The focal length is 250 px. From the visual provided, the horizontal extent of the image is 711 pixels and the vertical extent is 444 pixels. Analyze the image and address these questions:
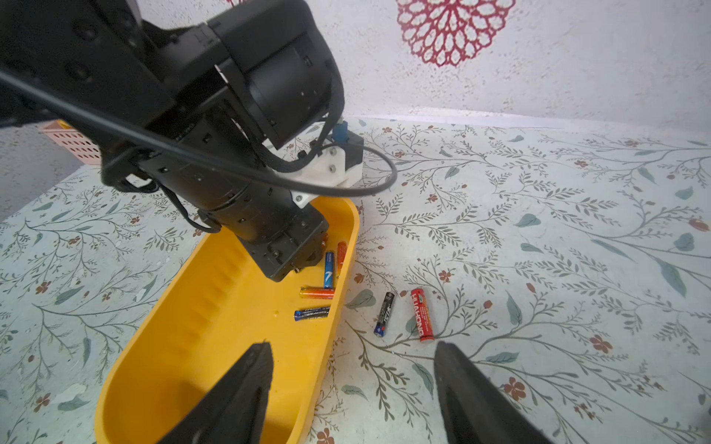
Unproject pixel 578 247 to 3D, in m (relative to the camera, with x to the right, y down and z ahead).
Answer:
(0.257, 0.032, 0.281)

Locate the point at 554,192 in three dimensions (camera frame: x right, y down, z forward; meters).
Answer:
(0.270, -0.031, 0.332)

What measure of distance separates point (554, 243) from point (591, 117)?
278 mm

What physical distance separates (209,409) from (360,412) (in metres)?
0.19

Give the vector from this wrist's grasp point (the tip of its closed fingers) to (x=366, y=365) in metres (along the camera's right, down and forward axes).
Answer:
(0.013, 0.080, 0.139)

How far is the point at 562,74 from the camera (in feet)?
1.28

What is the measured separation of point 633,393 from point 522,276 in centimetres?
10.8

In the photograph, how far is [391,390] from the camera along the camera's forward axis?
0.723 feet

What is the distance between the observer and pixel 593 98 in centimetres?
39.8

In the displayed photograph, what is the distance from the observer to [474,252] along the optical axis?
0.29 m

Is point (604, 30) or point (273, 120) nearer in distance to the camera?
point (273, 120)

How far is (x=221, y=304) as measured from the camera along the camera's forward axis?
28.4 cm

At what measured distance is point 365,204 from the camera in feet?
1.19

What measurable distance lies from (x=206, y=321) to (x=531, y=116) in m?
0.58

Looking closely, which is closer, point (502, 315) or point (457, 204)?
point (502, 315)

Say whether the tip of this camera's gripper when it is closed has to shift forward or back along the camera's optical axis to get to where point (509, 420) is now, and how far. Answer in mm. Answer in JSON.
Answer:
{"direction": "back", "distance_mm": 34}

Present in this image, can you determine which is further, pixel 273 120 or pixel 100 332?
pixel 100 332

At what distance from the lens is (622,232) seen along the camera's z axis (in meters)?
0.28

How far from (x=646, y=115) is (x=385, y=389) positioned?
548 millimetres

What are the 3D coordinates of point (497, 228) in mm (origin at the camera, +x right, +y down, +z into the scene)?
(181, 13, 310)

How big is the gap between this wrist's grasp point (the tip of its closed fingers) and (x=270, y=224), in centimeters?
13.2

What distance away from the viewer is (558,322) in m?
0.24

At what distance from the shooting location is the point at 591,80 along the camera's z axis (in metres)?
0.38

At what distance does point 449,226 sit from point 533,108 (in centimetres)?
29.5

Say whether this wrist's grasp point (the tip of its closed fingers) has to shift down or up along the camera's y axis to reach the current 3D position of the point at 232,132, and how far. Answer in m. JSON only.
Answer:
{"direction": "up", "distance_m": 0.099}

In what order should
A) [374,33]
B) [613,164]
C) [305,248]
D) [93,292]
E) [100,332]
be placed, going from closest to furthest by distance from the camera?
[305,248]
[100,332]
[93,292]
[613,164]
[374,33]

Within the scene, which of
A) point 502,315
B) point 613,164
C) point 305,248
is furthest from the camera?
point 613,164
